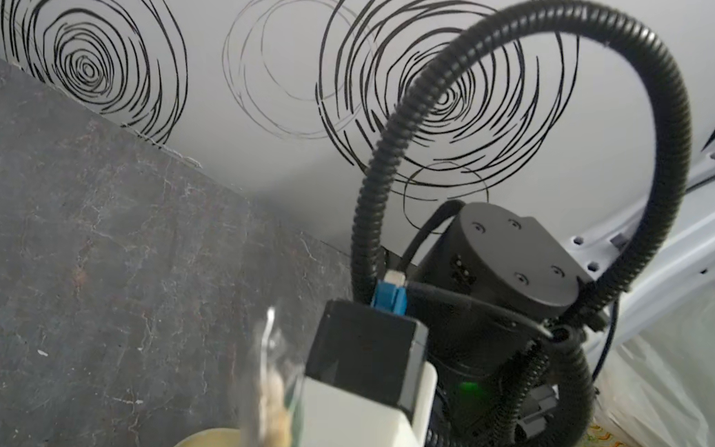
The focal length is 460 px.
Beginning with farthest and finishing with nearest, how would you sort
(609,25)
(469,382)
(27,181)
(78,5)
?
(78,5)
(27,181)
(469,382)
(609,25)

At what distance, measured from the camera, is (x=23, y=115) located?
503 mm

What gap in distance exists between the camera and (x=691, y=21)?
1.929 feet

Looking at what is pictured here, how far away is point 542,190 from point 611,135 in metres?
0.10

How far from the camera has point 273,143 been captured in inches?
26.22

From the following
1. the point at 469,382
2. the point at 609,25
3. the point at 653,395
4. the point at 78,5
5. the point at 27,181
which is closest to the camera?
the point at 609,25

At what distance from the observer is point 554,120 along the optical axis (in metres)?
0.65

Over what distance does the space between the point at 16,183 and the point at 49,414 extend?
0.25m

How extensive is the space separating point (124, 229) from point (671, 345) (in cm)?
72.1

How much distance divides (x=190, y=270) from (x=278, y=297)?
110 mm

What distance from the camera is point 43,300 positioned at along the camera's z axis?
1.224 feet

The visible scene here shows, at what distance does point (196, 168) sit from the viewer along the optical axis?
690 mm

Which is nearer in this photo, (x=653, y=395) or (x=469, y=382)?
(x=469, y=382)

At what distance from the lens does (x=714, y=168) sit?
331 millimetres

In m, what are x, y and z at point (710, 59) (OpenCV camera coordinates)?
(0.390, -0.177, 0.611)

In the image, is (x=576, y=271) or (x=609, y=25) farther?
(x=576, y=271)

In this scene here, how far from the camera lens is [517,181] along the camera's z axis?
27.33 inches

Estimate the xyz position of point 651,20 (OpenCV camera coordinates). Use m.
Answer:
(0.320, -0.216, 0.587)

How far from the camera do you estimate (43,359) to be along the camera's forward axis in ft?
1.12

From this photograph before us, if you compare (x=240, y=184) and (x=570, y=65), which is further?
(x=240, y=184)

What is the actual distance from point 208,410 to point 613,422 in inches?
21.78

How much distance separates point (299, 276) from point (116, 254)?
231mm

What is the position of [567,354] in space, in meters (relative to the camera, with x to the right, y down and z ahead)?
(0.064, 0.038, 0.164)
